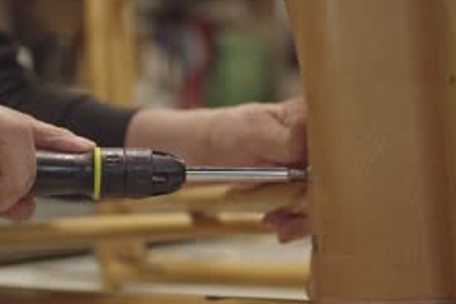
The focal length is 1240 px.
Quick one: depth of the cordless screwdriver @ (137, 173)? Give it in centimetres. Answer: 93.1 centimetres.
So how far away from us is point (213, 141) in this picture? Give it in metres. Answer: 1.135 metres.
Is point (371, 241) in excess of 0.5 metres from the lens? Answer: Yes.
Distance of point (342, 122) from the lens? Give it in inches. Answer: 35.9 inches.
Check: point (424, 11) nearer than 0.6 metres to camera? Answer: No.
